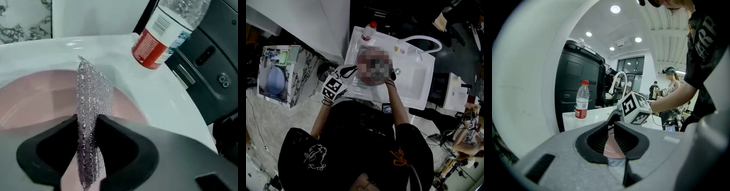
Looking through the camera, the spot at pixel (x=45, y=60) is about 13.8 centimeters away.
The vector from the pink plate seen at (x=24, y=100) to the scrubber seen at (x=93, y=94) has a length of 10.0 centimeters.
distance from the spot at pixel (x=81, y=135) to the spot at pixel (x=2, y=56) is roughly 17.9 centimeters
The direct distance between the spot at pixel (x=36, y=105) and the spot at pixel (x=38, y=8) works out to 45.9 centimeters.
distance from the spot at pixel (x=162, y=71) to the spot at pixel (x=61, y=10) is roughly 26.4 centimeters
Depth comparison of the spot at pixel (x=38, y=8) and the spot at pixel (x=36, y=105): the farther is the spot at pixel (x=38, y=8).
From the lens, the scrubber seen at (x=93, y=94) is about 10.5 centimeters away.
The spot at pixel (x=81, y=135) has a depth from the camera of 9.9 centimeters.
